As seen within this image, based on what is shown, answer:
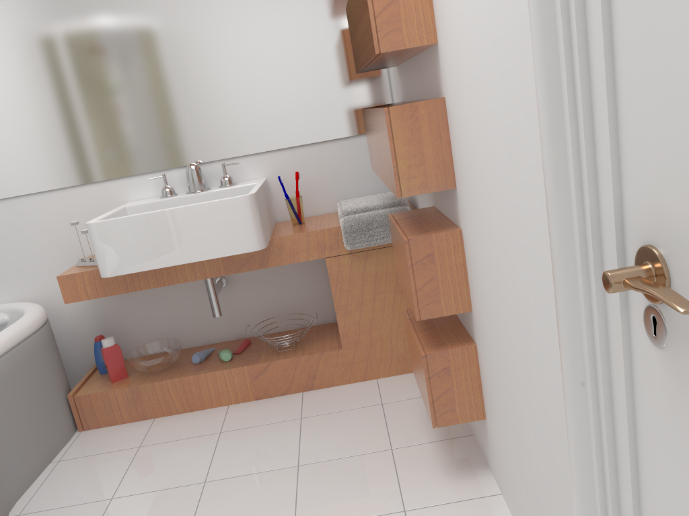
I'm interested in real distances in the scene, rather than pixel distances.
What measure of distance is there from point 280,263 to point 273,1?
44.7 inches

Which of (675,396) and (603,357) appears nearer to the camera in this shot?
(675,396)

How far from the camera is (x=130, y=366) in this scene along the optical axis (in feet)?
9.31

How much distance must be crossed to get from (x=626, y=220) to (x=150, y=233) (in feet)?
6.20

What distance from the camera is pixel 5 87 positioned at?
261 cm

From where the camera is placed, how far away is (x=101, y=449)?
96.7 inches

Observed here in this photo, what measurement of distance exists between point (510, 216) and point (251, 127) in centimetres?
178

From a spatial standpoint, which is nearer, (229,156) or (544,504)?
(544,504)

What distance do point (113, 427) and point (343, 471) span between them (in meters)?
1.19

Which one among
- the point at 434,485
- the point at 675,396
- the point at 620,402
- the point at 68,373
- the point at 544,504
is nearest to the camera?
the point at 675,396

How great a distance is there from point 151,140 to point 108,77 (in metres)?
0.32

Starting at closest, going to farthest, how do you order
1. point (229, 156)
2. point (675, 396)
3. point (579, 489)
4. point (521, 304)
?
point (675, 396)
point (579, 489)
point (521, 304)
point (229, 156)

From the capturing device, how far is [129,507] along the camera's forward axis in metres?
2.03

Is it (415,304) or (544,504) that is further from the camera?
(415,304)

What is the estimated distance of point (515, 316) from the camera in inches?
49.5

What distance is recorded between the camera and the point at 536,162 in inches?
37.9

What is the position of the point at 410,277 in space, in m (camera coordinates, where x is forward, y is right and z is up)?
(1.69, 0.19, -0.06)

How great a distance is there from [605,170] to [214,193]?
2.13m

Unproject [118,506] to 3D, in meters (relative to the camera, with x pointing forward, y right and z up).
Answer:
(2.05, -0.77, -0.85)

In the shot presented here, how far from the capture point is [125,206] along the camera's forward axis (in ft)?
8.62

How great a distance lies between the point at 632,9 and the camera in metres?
0.59

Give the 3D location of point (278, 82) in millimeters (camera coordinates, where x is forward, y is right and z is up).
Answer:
(2654, -295, 783)

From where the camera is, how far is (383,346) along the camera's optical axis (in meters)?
2.60
